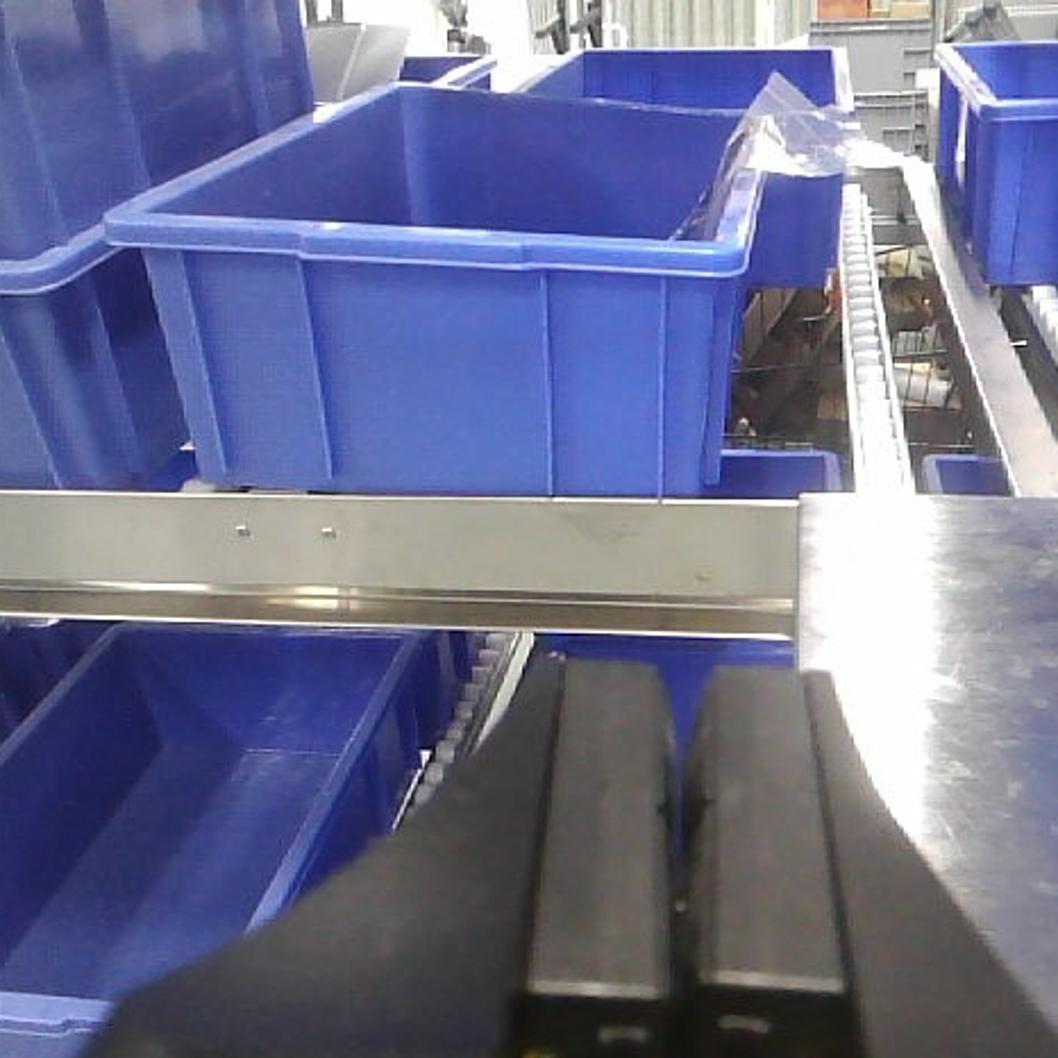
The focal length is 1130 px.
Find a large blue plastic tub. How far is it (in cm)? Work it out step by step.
Pixel: (432, 289)
Edge pixels: (153, 281), (744, 297)
Span in the image = sqrt((744 - 153)^2 + (297 - 281)^2) = 591 px
Physical span: about 31.6 cm
Depth = focal length * physical span / span in the image = 1130 * 31.6 / 591 = 60.4 cm
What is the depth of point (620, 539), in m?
0.659
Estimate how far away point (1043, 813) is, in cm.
35.7
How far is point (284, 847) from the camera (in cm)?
110.0
